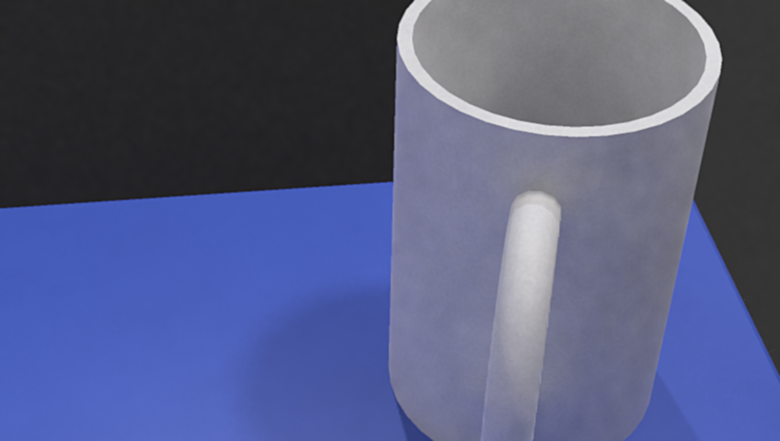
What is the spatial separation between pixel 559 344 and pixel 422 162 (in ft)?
0.165

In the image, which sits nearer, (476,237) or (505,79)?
(476,237)

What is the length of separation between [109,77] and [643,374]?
13.84 inches

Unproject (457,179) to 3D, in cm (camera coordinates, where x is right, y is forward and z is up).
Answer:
(1.4, 26.4, 0.8)

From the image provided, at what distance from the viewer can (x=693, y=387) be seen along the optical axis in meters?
0.332

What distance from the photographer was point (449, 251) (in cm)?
27.7

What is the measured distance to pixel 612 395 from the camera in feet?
0.987

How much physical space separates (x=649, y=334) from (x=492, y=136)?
0.238 feet

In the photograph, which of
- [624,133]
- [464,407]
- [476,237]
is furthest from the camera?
[464,407]

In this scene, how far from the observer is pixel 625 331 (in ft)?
0.944

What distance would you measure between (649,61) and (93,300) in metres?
0.159

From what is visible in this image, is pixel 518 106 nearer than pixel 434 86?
No

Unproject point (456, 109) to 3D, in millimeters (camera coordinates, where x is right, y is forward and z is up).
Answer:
(13, 254, 21)

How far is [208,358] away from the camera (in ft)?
1.104

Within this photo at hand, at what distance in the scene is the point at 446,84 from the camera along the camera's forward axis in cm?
30.6

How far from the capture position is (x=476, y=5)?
298mm

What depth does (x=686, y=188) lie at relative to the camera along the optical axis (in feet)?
0.900

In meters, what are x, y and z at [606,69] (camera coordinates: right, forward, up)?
(0.051, 0.308, 0.035)

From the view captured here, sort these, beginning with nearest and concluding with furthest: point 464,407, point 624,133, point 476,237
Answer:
1. point 624,133
2. point 476,237
3. point 464,407

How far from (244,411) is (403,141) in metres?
0.087

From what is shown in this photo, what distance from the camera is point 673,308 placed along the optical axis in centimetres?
35.4

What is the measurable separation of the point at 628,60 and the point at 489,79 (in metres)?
0.033
